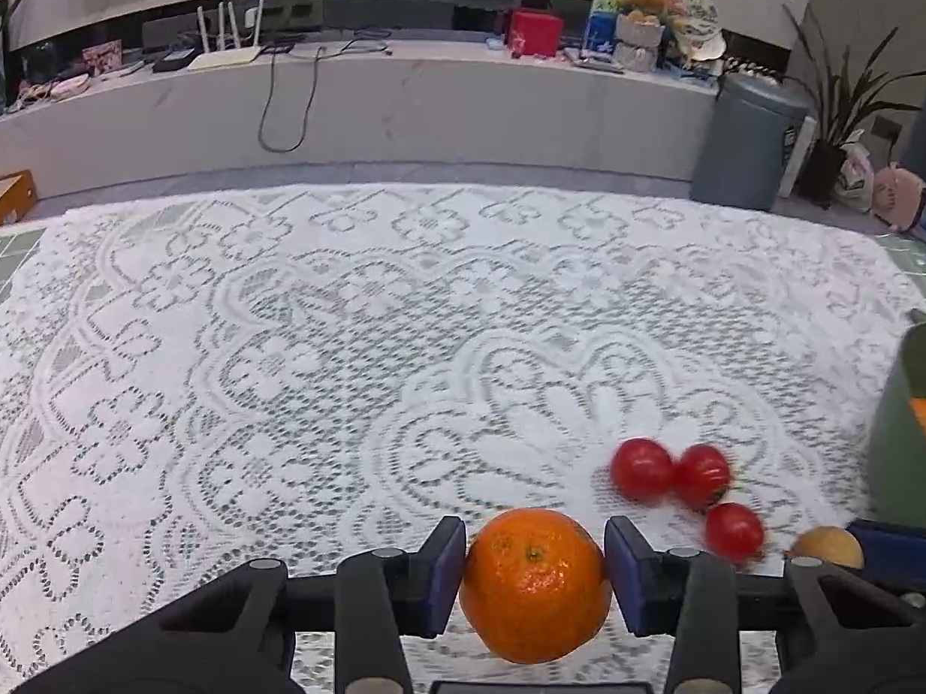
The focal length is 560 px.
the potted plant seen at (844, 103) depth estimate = 5 ft
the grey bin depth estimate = 4 ft
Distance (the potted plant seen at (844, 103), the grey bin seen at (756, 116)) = 2 ft
